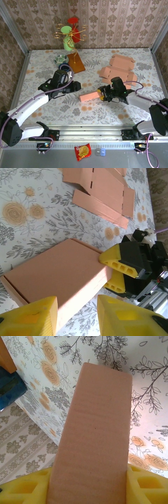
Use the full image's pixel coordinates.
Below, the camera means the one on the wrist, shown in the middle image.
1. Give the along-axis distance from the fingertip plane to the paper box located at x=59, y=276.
About 3.8 in along the axis.
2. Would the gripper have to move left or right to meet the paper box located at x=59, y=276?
The paper box located at x=59, y=276? left.
